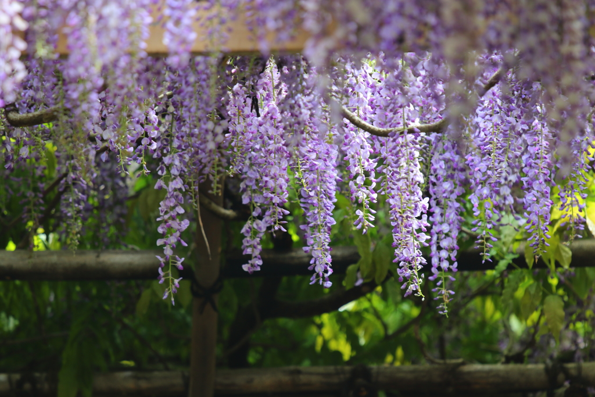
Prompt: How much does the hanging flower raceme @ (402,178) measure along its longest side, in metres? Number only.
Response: 0.46

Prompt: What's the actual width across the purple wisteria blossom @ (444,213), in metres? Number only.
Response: 0.07

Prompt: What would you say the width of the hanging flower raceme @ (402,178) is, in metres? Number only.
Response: 0.08

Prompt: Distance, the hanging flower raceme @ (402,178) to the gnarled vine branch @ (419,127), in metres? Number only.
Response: 0.11

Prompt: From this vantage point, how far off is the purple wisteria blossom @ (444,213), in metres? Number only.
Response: 1.83

